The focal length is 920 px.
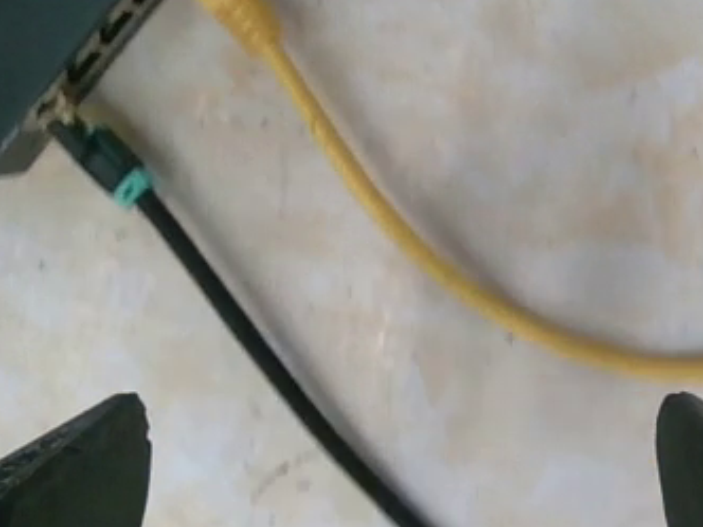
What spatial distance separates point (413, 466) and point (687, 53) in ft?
0.449

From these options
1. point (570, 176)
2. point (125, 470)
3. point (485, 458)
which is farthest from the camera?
point (485, 458)

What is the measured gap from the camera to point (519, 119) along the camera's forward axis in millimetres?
241

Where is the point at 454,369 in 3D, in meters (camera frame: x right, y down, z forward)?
(0.030, 0.030, 0.258)

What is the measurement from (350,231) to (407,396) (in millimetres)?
50

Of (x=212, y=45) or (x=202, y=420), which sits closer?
(x=212, y=45)

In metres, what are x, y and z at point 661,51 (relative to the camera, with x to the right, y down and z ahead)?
(0.079, -0.054, 0.228)

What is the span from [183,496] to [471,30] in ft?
0.541

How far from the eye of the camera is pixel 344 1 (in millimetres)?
248

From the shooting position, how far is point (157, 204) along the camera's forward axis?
0.265m

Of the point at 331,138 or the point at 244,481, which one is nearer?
the point at 331,138

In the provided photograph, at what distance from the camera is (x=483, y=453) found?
0.260 meters

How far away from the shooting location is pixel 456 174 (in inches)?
9.76

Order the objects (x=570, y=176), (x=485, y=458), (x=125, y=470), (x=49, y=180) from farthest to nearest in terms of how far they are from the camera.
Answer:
(x=49, y=180), (x=485, y=458), (x=570, y=176), (x=125, y=470)

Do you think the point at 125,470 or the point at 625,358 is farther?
the point at 625,358

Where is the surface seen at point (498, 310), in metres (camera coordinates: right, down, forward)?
(0.040, 0.013, 0.247)

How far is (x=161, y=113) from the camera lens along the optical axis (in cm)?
26.7

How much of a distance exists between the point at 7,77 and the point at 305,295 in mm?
98

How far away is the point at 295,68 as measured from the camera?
24.7 cm

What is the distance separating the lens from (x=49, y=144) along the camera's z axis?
0.278 m

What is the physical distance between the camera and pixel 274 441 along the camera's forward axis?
0.277m

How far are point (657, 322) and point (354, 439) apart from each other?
0.093m

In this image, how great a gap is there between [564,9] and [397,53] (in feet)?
0.149
